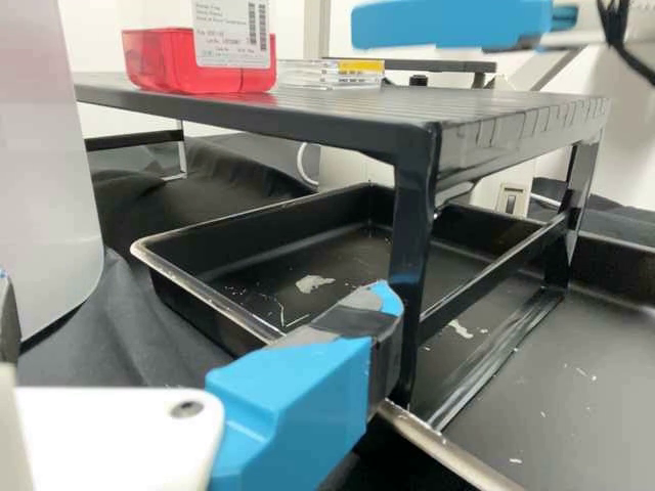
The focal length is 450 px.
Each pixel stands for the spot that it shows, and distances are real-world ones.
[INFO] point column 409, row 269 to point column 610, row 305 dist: 27.5 centimetres
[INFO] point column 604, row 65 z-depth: 57.7 centimetres
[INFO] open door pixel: Not in the image
